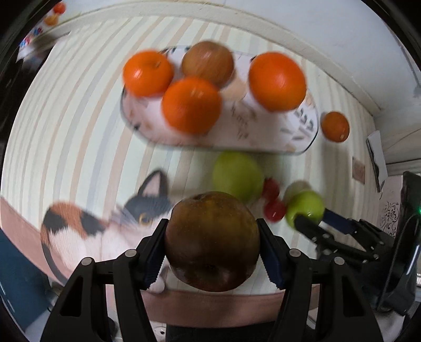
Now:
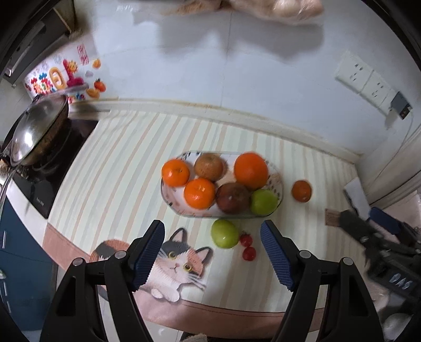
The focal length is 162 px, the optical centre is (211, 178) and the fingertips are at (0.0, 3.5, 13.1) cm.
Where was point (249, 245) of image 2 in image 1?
[275, 197]
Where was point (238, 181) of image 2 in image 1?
[255, 94]
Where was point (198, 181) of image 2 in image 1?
[190, 82]
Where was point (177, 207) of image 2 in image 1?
[148, 132]
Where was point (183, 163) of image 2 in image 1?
[161, 57]
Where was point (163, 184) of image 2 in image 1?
[125, 96]
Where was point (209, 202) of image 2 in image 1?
[208, 120]
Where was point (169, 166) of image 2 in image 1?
[135, 61]
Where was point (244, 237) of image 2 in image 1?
[267, 184]
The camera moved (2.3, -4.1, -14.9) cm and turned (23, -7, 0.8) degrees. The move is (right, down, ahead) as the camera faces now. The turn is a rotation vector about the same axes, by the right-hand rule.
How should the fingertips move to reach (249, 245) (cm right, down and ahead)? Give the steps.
Match in image 1: (275, 197)
Lens distortion: small
With the camera's turn undone = (275, 197) rotated by (-23, 7, -0.8) degrees = (312, 273)
Parallax in x = 312 - 249 = 63 px
Pixels from centre = 312 - 211 = 101 px
Depth = (focal length * move right - pixels from centre * move ahead) / parallax = (162 * 2.3 - 101 * (-14.9)) / 63 = (372.6 - (-1504.9)) / 63 = 1877.5 / 63 = 29.8 cm
Right of the camera ≈ 7.7 cm
Down from the camera ≈ 13.4 cm
From the fingertips = (right, down, depth) - fingertips = (7.7, 13.4, 29.8) - (0.0, 3.5, 13.1) = (7.7, 9.9, 16.7) cm
Between the fingers? no
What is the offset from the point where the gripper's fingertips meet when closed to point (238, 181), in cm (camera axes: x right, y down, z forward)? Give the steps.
Match in image 1: (255, 94)
Lens distortion: too large to triangulate
Depth by eye ≈ 33.1 cm
Right of the camera = (x - centre x) * depth / focal length = (238 - 211) * 33.1 / 162 = 5.5 cm
Down from the camera = (y - centre y) * depth / focal length = (181 - 178) * 33.1 / 162 = 0.6 cm
From the fingertips = (right, down, depth) - fingertips = (5.5, 0.6, 33.1) - (0.0, 3.5, 13.1) = (5.5, -2.9, 20.0) cm
Between the fingers? no
